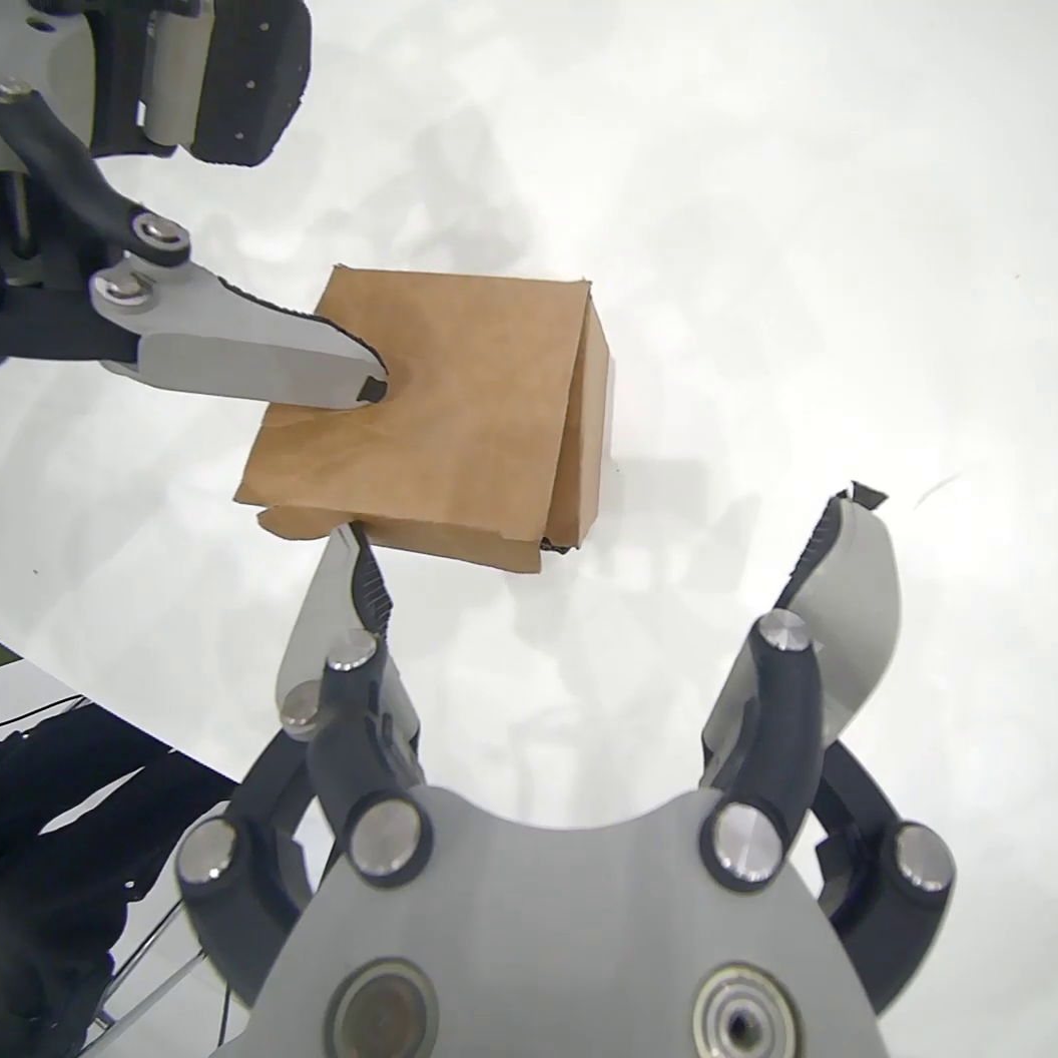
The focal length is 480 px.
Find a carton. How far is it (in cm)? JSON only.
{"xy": [444, 423], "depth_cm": 12.3}
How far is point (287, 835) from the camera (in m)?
0.073
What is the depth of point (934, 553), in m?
0.209
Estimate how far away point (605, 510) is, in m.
0.229
